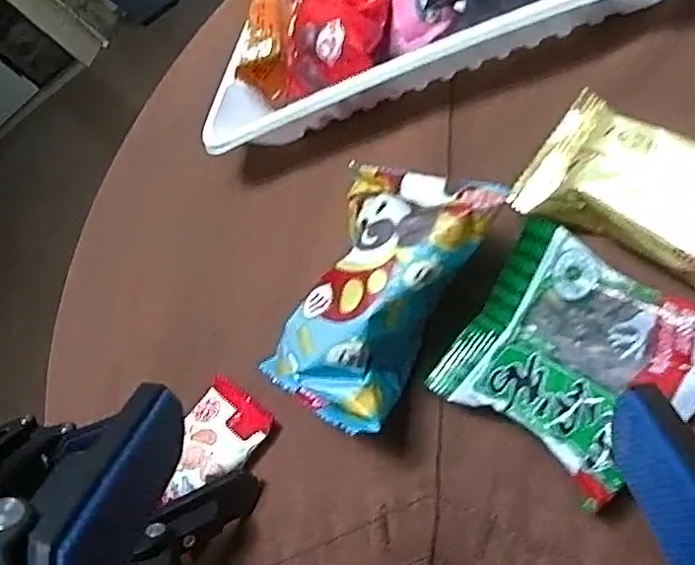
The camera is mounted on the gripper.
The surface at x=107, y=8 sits 270.3 cm from the camera.
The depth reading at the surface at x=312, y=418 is 22.3 cm.
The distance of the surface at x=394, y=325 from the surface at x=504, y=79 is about 12.5 cm.
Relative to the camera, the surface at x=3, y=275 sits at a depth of 227.8 cm.
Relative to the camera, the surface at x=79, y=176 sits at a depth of 211.3 cm.
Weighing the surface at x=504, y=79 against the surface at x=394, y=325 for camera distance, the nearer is the surface at x=394, y=325.
